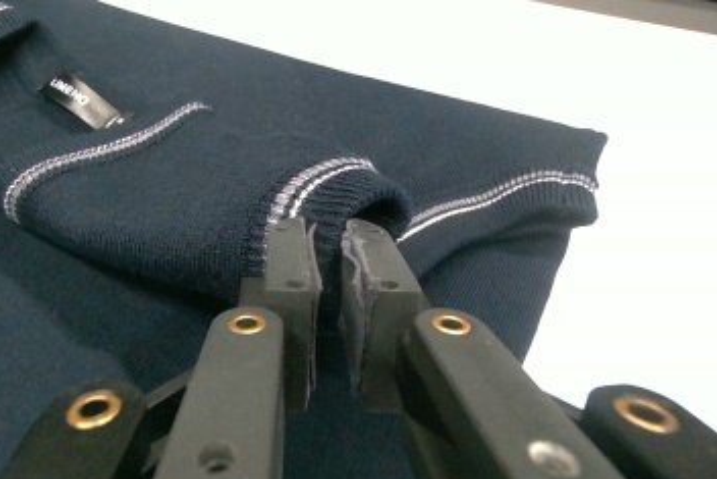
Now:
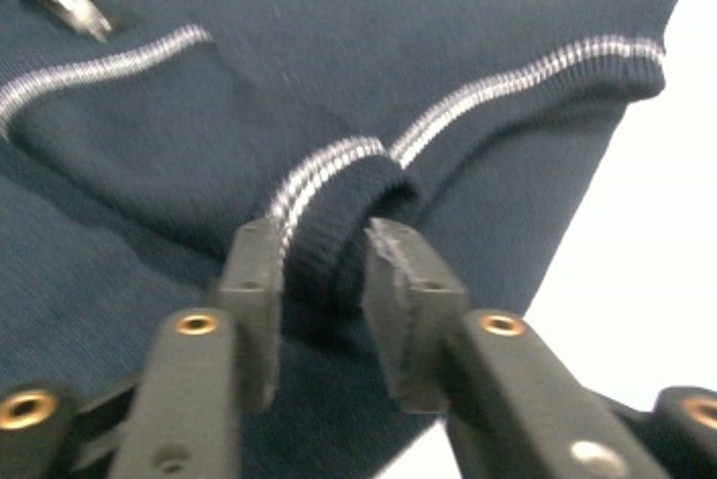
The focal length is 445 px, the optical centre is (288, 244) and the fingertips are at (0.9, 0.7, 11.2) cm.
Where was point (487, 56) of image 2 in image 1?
[452, 179]
